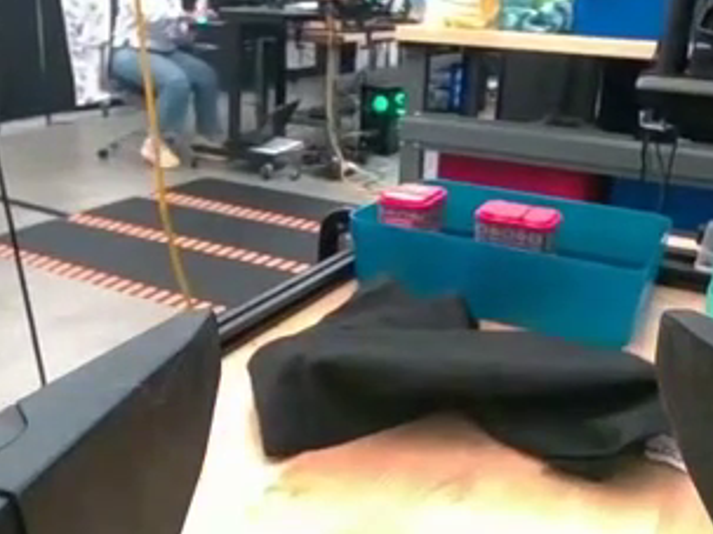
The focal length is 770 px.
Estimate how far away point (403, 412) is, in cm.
46.7
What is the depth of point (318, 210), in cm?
397.1
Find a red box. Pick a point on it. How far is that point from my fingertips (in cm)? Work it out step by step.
Where the fingertips would meet: pixel (434, 354), depth ≈ 11.0 cm
Red box: pixel (412, 203), depth ≈ 66.7 cm
Ahead = object depth - fingertip depth = 66.7 - 11.0 = 55.7 cm
Right of the fingertips ≈ 3.3 cm
Down from the fingertips ≈ -3.5 cm
Distance = √(ahead² + right² + down²) = √(55.7² + 3.3² + (-3.5)²) = 55.9 cm
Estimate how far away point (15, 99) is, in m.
5.333
